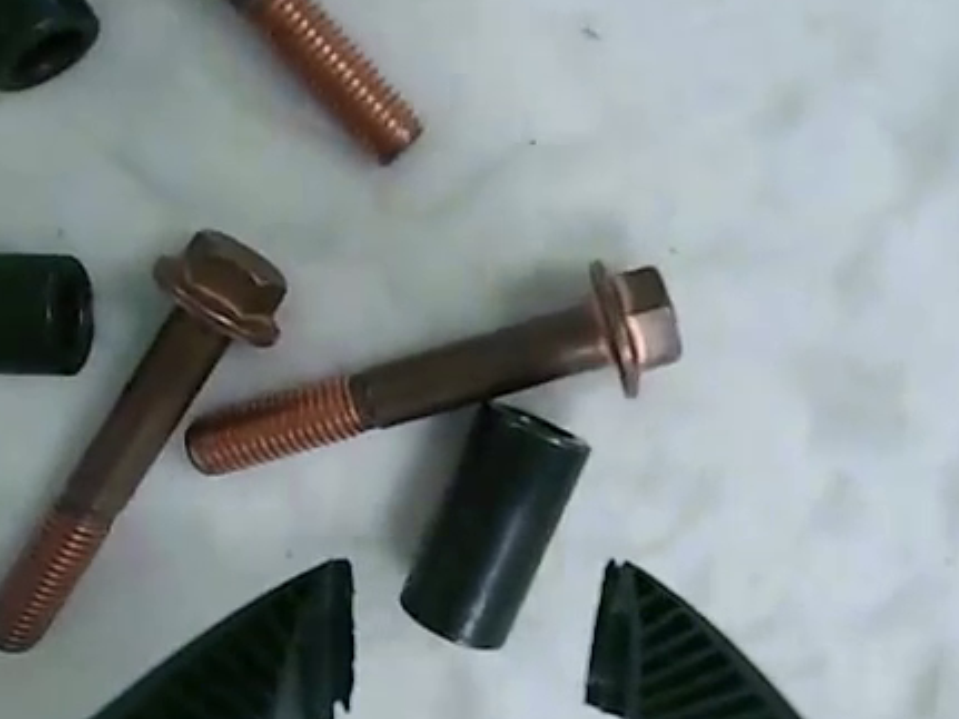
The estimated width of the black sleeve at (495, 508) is 1.6 cm.
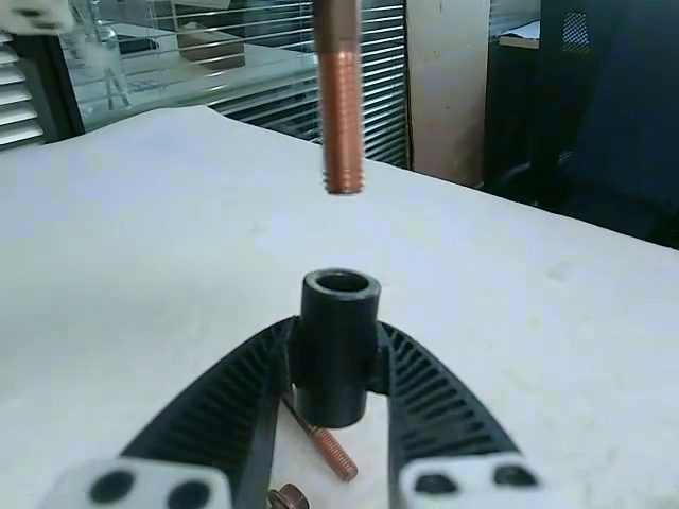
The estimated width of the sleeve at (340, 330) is 2.2 cm.
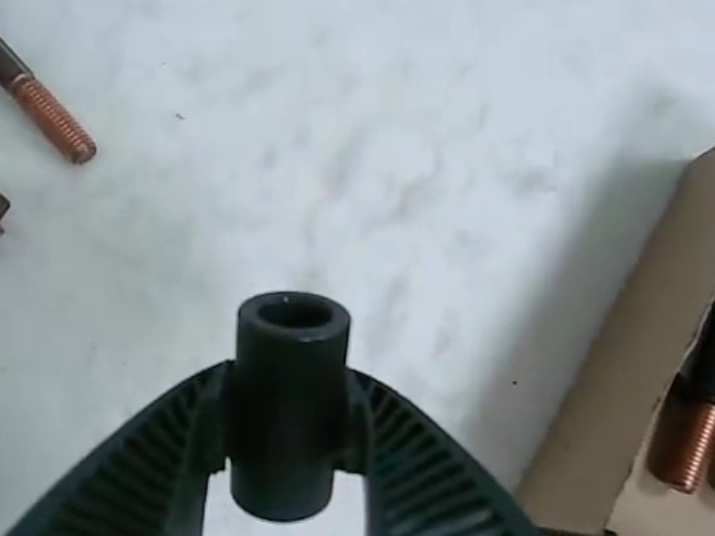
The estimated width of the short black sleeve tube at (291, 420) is 2.2 cm.
